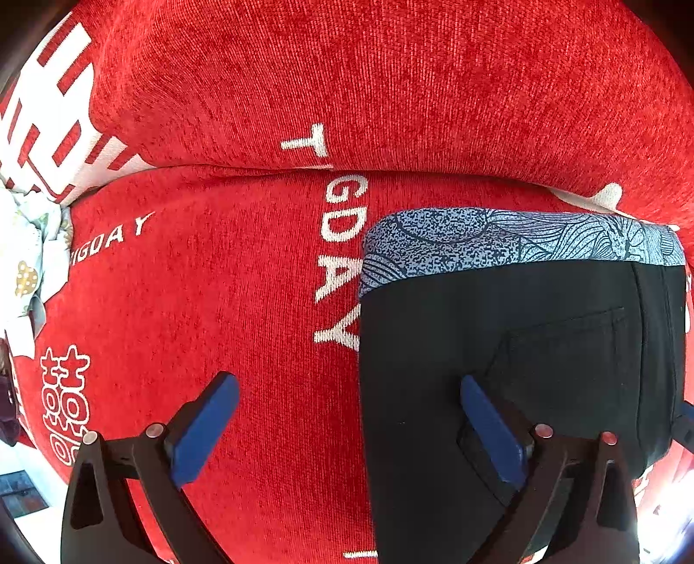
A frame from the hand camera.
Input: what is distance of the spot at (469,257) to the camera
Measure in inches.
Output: 5.0 in
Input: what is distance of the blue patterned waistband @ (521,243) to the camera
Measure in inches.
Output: 4.8 in
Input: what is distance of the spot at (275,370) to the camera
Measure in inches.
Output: 7.5 in
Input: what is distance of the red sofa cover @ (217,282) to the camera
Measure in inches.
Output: 8.5 in
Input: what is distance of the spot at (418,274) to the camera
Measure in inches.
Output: 5.3 in
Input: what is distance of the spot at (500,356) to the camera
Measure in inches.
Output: 4.6 in
